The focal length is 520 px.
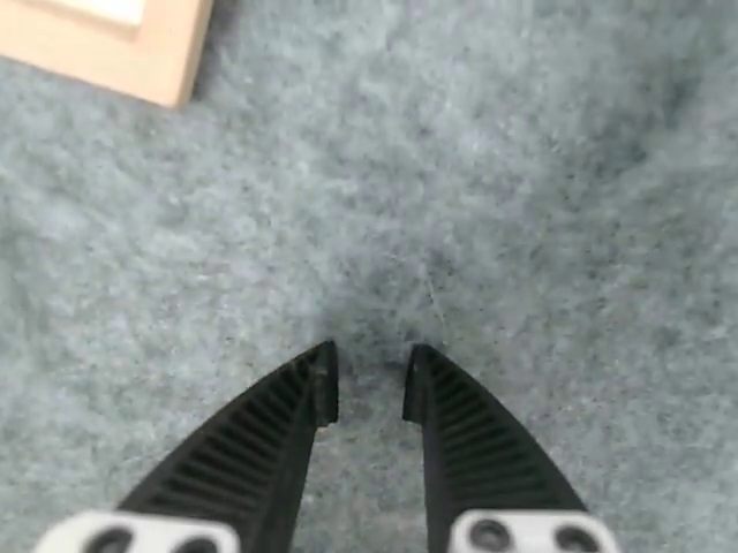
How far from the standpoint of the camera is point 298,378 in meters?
0.106

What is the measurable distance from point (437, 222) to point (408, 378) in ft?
0.118

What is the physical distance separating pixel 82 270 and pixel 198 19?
2.26 inches

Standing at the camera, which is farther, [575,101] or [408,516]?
[408,516]

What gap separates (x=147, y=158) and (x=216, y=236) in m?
0.021

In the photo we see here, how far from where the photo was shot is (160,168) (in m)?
0.108

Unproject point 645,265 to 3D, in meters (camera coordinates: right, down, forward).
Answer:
(0.060, -0.003, 0.118)

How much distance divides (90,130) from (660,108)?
0.118 metres

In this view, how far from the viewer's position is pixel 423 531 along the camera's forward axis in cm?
13.1

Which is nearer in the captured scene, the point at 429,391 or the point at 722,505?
the point at 429,391

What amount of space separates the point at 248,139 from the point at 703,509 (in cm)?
14.6

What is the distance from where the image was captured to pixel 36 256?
0.110 metres

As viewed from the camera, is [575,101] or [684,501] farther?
[684,501]

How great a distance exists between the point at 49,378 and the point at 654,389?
141 mm

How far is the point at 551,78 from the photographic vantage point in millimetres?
108

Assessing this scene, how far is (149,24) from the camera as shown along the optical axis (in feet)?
0.304

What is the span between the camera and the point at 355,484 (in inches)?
5.03

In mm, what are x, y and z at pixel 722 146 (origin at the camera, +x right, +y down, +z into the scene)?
(74, -28, 112)

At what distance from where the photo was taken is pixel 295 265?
0.375ft

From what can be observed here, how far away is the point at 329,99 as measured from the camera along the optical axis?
106 mm

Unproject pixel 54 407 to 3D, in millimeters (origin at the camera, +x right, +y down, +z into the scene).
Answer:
(-74, 30, 119)
